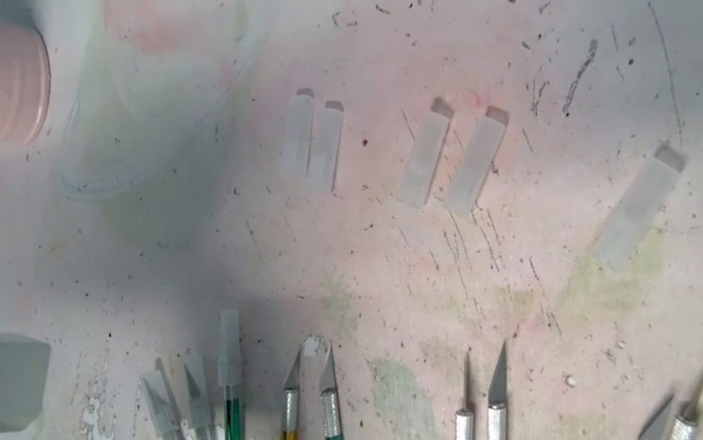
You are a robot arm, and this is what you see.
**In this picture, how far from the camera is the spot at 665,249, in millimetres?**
Approximately 168 mm.

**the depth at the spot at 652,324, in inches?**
Approximately 6.8 in.

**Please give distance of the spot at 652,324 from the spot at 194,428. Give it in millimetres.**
Approximately 280 mm.

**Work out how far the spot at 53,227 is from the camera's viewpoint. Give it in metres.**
Approximately 0.491 m.

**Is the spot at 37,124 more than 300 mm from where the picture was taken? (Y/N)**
Y.

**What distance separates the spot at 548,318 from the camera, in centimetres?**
Approximately 20.0 cm.

